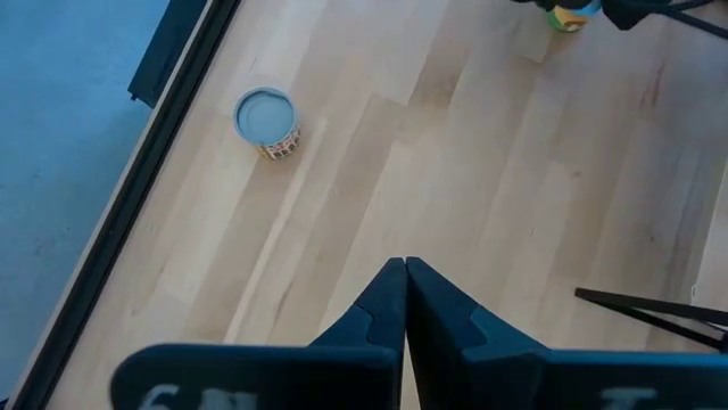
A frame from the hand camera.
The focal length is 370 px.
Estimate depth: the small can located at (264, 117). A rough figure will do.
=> 0.39 meters
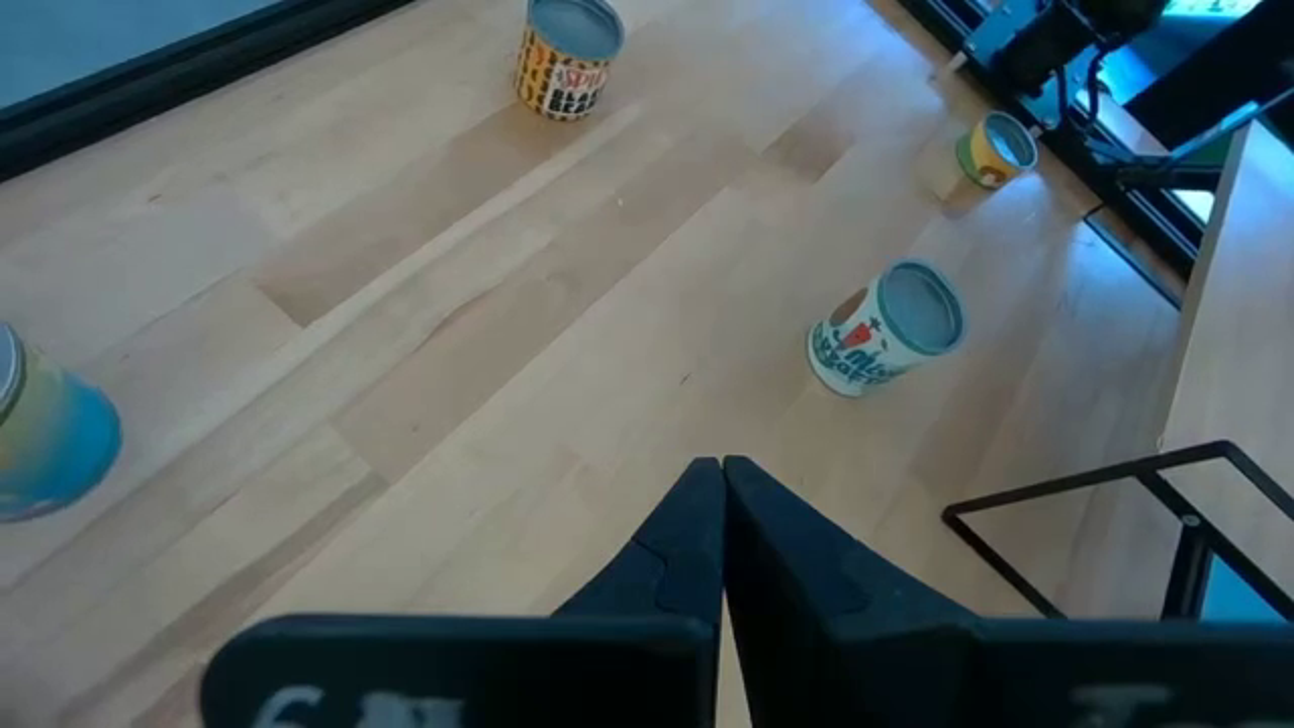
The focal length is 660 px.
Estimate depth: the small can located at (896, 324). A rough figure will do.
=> 0.40 meters
